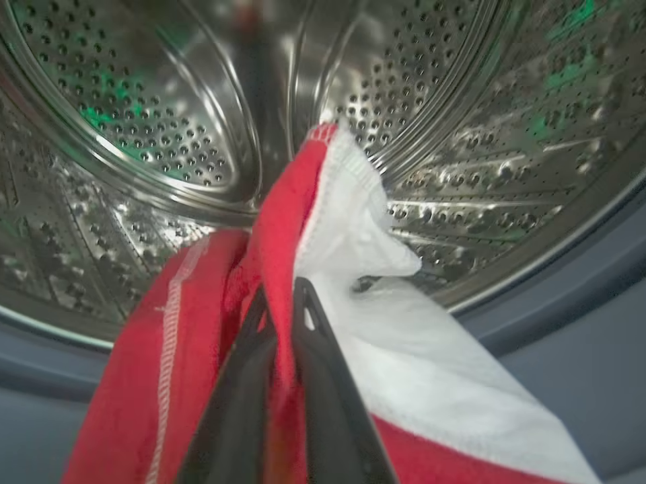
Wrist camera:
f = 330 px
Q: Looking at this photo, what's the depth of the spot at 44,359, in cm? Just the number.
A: 13.7
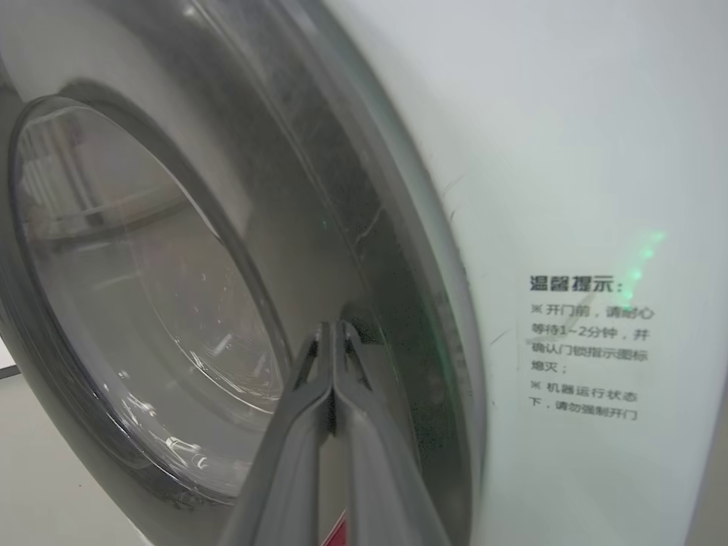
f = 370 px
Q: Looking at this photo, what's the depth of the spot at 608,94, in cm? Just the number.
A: 8.7
